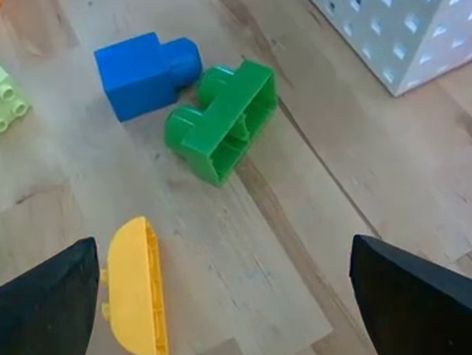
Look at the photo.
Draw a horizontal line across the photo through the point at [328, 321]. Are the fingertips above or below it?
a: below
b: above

b

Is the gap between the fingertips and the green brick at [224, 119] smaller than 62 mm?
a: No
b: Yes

a

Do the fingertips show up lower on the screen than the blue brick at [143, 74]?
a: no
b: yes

b

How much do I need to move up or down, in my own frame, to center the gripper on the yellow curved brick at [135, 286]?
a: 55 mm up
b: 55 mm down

b

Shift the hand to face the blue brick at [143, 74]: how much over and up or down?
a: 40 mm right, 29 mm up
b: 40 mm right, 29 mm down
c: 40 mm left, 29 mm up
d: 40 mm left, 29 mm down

c

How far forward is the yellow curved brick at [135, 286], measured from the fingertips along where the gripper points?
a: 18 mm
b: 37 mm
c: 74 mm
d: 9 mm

c

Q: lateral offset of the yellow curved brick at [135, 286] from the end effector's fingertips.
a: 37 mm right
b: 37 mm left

b

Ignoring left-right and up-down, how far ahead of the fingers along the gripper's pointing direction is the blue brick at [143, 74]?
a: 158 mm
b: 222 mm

a

